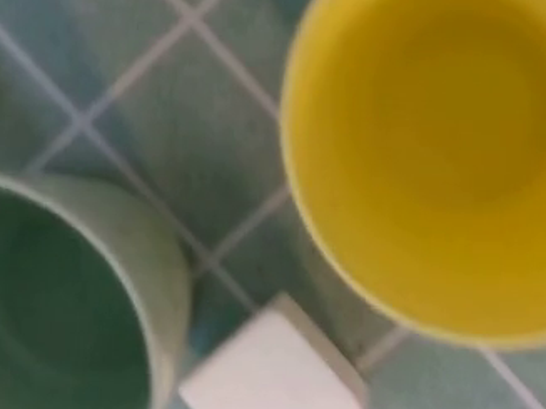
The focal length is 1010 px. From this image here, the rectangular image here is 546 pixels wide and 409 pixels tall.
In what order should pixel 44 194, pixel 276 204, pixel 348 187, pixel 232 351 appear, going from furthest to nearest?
1. pixel 276 204
2. pixel 232 351
3. pixel 348 187
4. pixel 44 194

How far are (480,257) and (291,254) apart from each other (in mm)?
59

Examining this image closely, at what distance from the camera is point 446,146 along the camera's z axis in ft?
0.848

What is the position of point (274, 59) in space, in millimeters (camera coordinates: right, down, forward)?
(1, -37, 261)

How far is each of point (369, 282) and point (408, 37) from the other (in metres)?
0.088

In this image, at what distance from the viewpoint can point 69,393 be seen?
0.271m

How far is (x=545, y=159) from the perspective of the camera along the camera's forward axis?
0.253 meters

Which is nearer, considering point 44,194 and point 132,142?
point 44,194

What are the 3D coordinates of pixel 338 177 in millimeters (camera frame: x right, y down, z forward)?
(14, -6, 216)

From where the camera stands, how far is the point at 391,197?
253mm

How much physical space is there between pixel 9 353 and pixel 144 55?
0.282 ft

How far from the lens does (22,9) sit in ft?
0.875

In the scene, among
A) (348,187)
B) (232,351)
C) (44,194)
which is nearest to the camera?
(44,194)

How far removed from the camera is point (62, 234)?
27.4 cm

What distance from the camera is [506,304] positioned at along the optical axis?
0.200 metres

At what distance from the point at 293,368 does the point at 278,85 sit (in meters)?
0.073

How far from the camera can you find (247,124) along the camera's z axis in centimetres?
26.4

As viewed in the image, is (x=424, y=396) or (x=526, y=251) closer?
(x=526, y=251)

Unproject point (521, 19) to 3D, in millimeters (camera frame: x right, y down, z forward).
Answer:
(60, -45, 240)

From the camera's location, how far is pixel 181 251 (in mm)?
265

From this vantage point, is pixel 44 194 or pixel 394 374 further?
pixel 394 374

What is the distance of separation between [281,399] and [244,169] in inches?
2.40

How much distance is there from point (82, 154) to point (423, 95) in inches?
3.55
